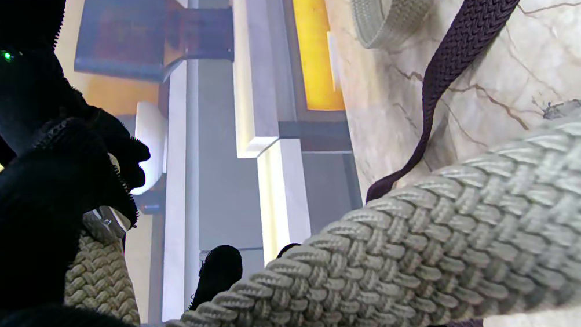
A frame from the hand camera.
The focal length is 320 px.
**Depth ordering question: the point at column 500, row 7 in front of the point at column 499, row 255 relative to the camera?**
no

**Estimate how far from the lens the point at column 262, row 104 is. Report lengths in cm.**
approx. 50.8 cm

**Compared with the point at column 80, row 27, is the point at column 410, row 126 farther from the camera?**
no

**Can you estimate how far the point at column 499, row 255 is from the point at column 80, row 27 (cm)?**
approx. 63.5 cm

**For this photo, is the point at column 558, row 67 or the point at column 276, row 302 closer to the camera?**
the point at column 276, row 302

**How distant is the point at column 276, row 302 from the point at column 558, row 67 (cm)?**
approx. 17.7 cm

